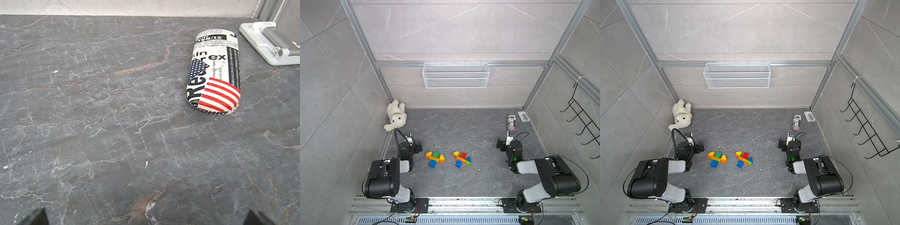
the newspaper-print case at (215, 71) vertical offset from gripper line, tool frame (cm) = up 1.0
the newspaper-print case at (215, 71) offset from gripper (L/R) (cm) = right 7.6
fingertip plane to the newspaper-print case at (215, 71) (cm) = 17.2
